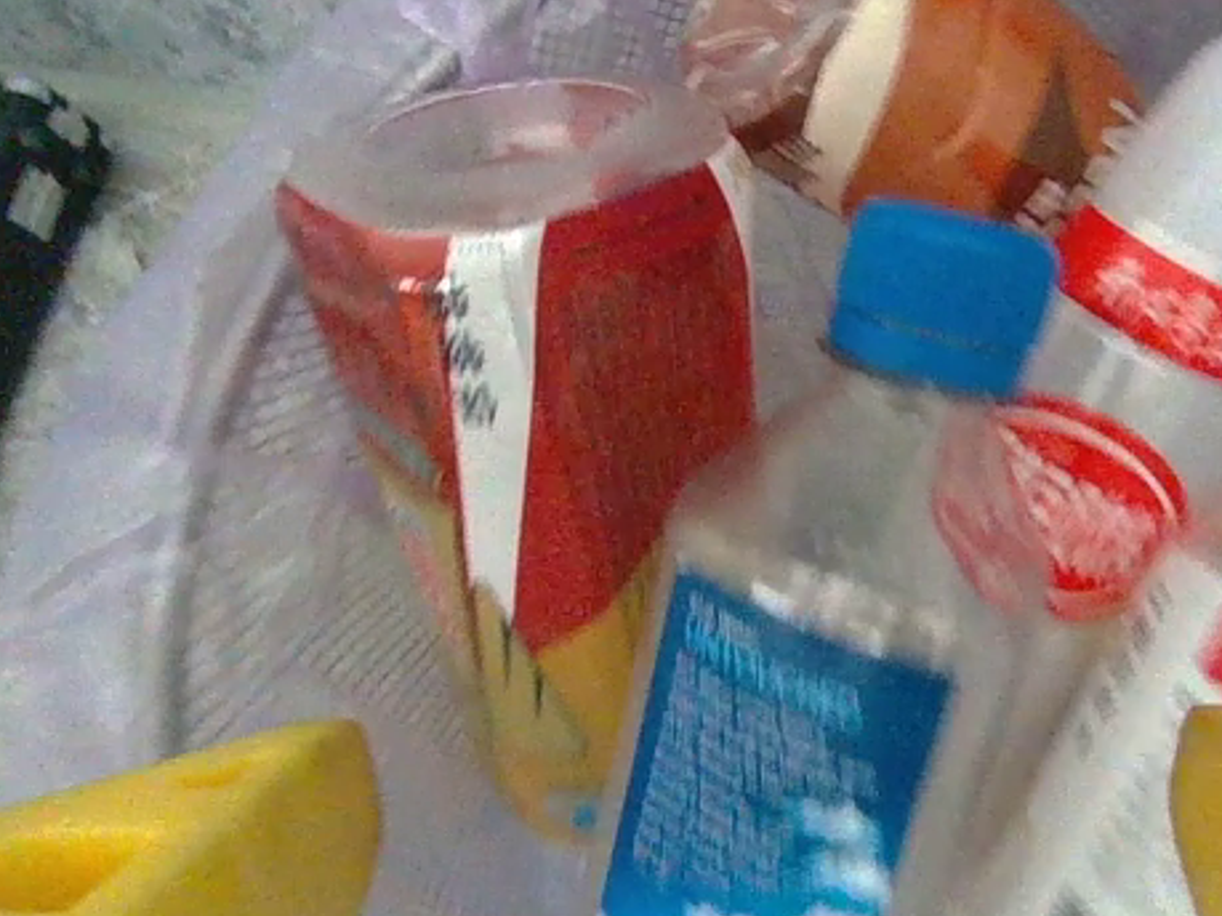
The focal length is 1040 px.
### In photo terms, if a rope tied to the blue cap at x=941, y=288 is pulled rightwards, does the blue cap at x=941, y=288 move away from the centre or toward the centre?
Away from the centre

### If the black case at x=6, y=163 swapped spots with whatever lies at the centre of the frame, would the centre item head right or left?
Left

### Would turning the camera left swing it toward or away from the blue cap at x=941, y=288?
Away from

